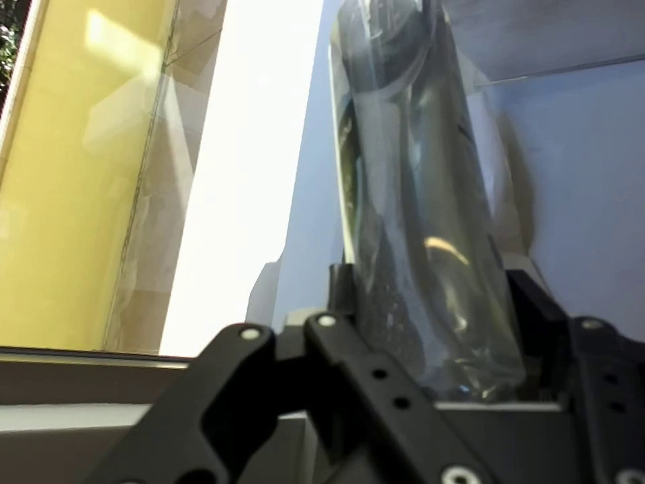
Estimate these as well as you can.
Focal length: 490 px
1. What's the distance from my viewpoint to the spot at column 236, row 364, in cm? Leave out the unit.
10.6
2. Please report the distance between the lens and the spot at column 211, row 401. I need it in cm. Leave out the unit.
9.4
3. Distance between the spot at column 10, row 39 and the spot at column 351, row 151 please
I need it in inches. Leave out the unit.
161.4
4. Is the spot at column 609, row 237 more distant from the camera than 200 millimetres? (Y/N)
Y
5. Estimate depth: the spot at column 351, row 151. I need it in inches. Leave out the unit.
7.0
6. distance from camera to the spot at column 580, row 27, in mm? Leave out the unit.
412
